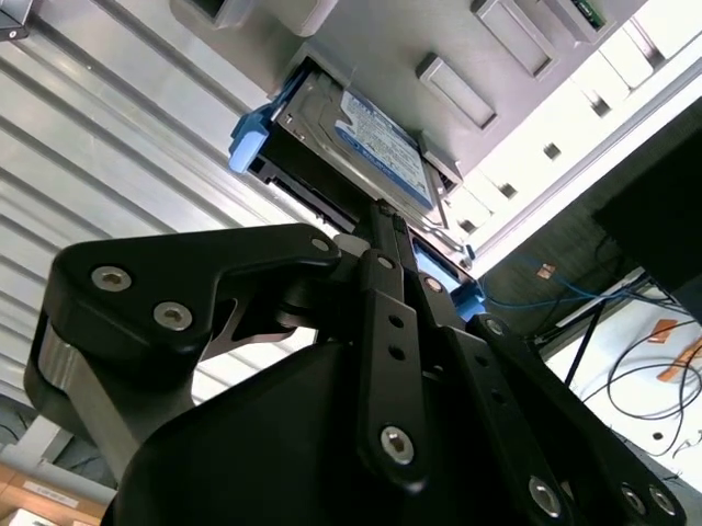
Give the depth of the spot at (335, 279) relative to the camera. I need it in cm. 11.1 cm.
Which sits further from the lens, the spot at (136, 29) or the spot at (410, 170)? the spot at (136, 29)
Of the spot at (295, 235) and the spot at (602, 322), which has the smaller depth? That's the spot at (295, 235).
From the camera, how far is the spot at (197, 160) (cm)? Close to 31.6 cm.
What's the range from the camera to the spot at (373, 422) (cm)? Looks like 6.6 cm.
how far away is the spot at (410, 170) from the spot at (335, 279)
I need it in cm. 12.4 cm
